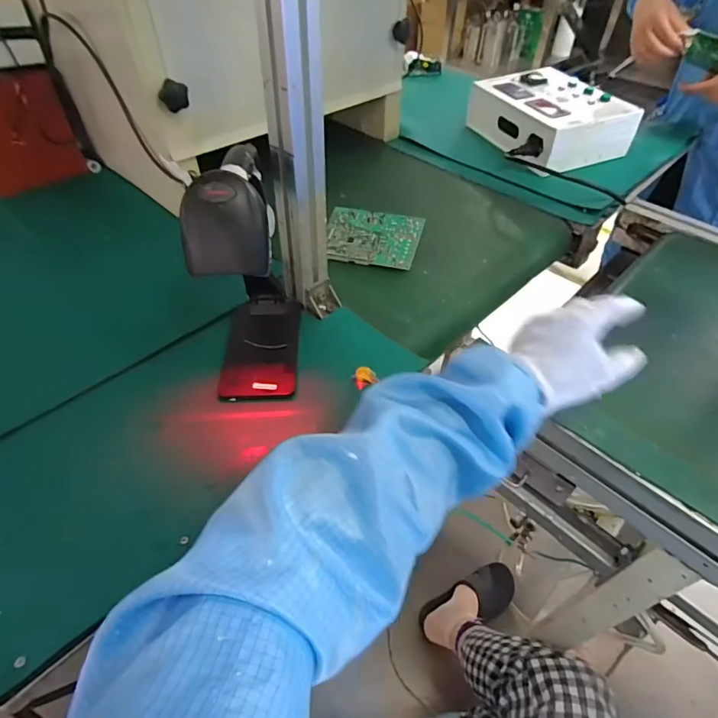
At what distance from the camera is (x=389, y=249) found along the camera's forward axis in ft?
2.067

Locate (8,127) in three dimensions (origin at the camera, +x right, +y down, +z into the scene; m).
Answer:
(-0.555, -0.366, 0.711)

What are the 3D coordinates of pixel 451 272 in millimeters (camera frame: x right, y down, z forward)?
(126, -118, 612)

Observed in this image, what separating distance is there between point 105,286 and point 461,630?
38.99 inches

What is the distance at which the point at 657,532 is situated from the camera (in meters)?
0.401

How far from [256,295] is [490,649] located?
2.010ft

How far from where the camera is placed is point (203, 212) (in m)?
0.356

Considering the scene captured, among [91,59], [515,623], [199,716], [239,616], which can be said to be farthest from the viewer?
[515,623]

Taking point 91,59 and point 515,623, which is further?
point 515,623

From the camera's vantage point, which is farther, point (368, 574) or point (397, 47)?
point (397, 47)

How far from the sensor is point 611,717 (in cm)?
52.0

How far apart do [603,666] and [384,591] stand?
2.859ft

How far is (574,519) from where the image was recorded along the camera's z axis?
502mm

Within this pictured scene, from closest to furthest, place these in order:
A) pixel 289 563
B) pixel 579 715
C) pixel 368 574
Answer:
1. pixel 289 563
2. pixel 368 574
3. pixel 579 715

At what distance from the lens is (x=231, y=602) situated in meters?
0.217

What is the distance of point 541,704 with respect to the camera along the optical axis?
0.530m

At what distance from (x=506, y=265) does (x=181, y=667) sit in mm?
590

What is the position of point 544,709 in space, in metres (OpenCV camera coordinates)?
(0.216, 0.407, 0.521)

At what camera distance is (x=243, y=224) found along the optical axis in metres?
0.364

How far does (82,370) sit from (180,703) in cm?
85.4

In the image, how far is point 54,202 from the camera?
0.811m

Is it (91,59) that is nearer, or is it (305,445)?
(305,445)

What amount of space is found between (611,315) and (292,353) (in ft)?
1.046
